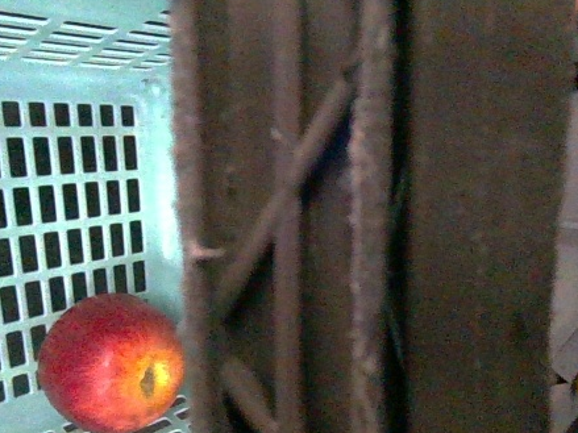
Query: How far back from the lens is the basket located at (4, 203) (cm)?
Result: Depth: 28.7 centimetres.
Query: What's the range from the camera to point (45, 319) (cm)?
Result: Estimated at 30.2 centimetres.
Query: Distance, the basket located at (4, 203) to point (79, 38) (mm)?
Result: It's about 105 millimetres.
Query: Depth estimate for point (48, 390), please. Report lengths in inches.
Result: Approximately 10.6 inches.
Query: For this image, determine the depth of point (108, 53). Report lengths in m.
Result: Roughly 0.265 metres.
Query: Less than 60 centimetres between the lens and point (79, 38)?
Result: yes
